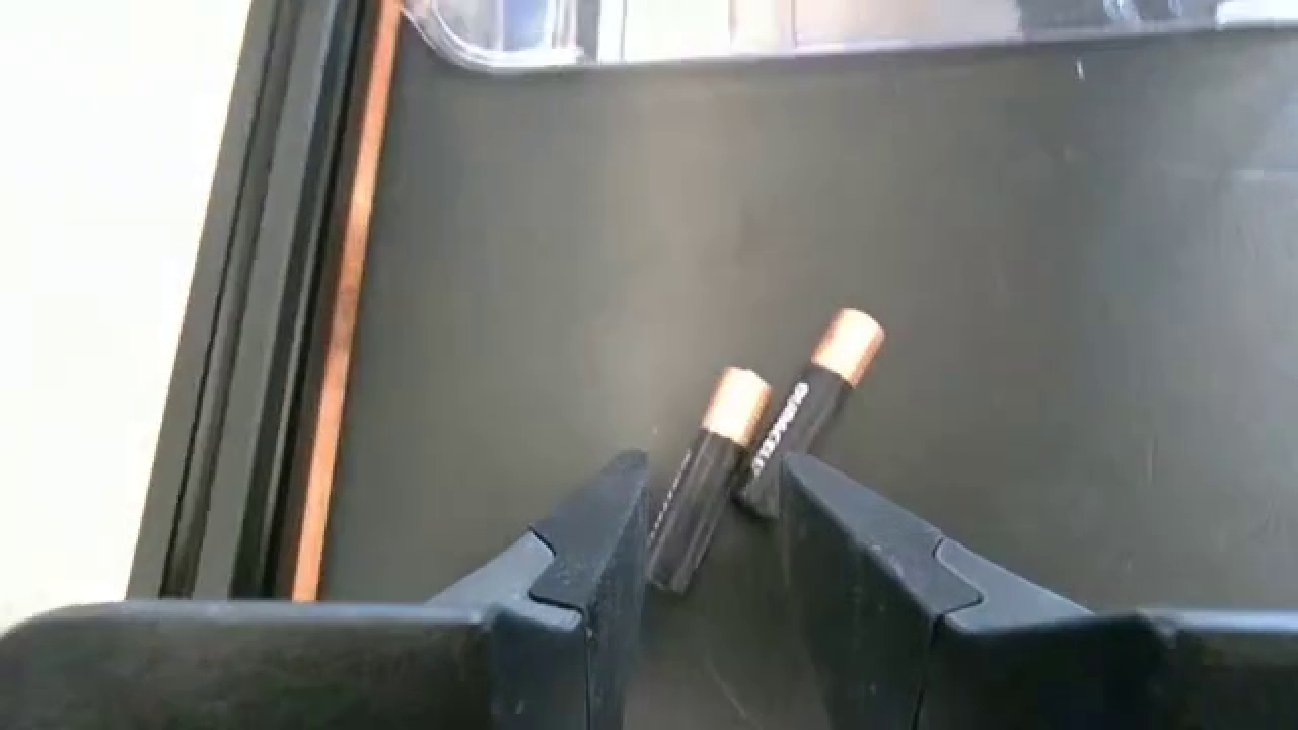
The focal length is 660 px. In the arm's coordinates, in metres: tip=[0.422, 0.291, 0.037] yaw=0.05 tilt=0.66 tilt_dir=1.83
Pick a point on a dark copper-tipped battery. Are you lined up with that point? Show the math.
Dark copper-tipped battery: pixel (692, 509)
Where the gripper would land if lowered vertically: (724, 500)
Error right in the image ≈ -0.006 m
Error up in the image ≈ -0.002 m
Image right, in the arm's axes = (cos(yaw), sin(yaw)) = (cos(0.05), sin(0.05)) = (0.999, 0.050)
Image up, in the arm's axes = (-sin(yaw), cos(yaw)) = (-0.050, 0.999)
Move = error right × image right + error up × image up = -0.006 × (0.999, 0.050) + (-0.002) × (-0.050, 0.999) = (-0.006, -0.002) m
Goal = tip + move = (0.422, 0.291) + (-0.006, -0.002) = (0.416, 0.289) m
Distance to move = √((-0.006)² + (-0.002)²) = 0.006 m
Lined up (within 0.02 m)? 0.006 < 0.02, so yes
